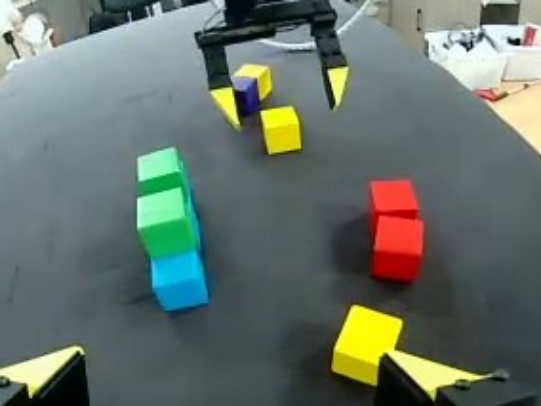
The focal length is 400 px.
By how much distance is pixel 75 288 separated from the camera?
0.276m

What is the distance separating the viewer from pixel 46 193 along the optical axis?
0.363 metres

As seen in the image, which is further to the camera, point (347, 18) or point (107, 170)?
point (347, 18)

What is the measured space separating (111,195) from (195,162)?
0.277 feet

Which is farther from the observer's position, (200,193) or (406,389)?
(200,193)

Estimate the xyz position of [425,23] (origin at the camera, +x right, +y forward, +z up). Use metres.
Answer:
(0.831, 1.845, 0.930)

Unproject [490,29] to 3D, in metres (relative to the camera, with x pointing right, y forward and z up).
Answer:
(1.269, 1.877, 0.972)

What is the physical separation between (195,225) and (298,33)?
0.411 m

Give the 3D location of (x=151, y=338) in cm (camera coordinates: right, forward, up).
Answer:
(-7.6, 24.3, -8.9)

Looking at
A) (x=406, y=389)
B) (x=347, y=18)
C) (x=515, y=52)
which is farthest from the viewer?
(x=515, y=52)

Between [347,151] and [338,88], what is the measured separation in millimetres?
58

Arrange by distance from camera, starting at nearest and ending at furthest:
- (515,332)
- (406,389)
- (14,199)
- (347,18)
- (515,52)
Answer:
(406,389), (515,332), (14,199), (347,18), (515,52)

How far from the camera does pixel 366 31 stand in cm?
56.3

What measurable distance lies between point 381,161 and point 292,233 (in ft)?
0.373

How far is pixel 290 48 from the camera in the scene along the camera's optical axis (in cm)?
52.7

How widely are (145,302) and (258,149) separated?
0.591 ft

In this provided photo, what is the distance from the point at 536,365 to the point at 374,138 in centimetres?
24.7

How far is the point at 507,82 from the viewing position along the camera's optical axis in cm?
190.2

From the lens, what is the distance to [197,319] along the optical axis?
252 millimetres

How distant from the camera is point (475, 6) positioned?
182.7 centimetres

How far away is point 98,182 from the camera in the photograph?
1.204 ft

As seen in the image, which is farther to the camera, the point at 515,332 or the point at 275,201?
the point at 275,201

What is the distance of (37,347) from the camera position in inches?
9.39
